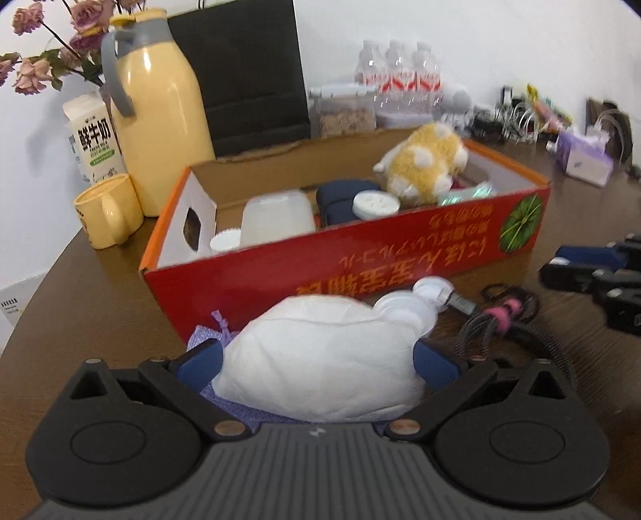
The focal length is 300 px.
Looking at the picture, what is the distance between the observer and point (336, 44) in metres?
0.499

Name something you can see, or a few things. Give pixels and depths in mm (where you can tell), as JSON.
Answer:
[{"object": "red cardboard box", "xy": [361, 272], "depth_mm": 192}, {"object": "clear container", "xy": [276, 216]}]

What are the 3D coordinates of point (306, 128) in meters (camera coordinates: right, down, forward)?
(-0.022, -0.248, 0.492)

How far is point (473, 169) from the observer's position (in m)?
0.298

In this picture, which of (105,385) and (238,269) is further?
(238,269)

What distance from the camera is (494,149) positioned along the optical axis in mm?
515

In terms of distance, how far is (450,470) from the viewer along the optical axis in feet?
0.140

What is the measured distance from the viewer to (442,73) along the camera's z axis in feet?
1.843

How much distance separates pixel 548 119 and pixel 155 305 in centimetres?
94.9

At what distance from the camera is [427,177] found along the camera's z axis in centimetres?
23.7

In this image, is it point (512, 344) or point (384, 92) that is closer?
point (512, 344)

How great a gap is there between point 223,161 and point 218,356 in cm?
27.6

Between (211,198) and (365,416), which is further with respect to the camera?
(211,198)

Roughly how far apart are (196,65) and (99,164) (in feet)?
0.773

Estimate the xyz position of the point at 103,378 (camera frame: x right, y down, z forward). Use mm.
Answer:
(-65, 34, 69)

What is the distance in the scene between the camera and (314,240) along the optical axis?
0.166 m

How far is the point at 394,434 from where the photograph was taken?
0.187ft

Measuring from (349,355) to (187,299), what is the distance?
101 mm
